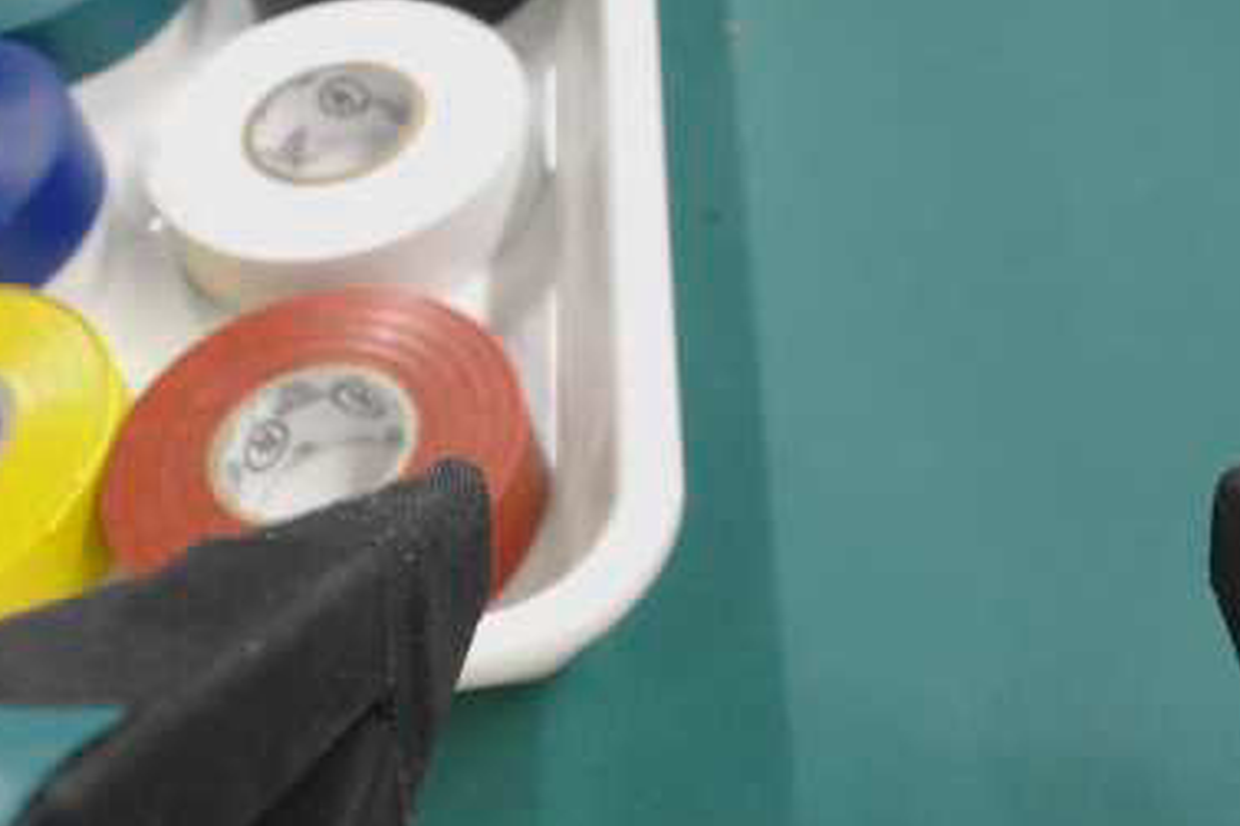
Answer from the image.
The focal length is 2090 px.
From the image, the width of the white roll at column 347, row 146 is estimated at 7 centimeters.
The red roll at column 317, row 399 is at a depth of 37 centimeters.
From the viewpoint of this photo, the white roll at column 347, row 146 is 44 centimeters away.
